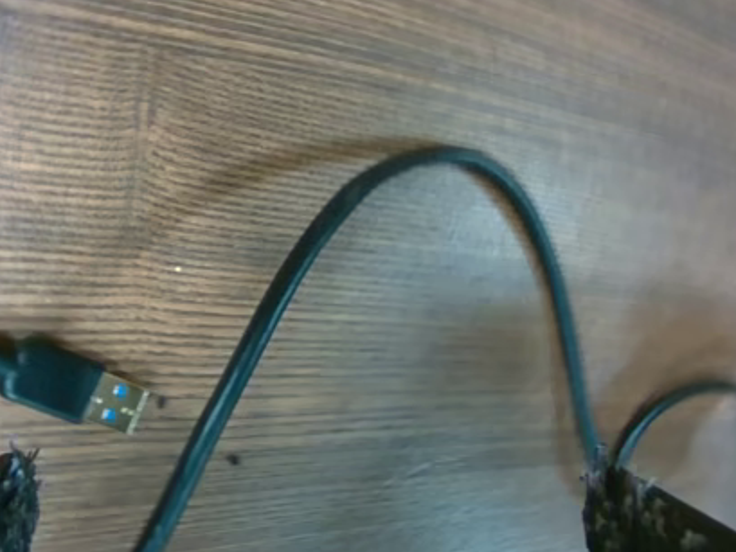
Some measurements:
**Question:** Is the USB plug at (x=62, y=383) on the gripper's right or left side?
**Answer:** left

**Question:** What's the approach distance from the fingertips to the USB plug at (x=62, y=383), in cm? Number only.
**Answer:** 4.4

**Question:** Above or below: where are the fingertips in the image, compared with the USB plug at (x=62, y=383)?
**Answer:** below

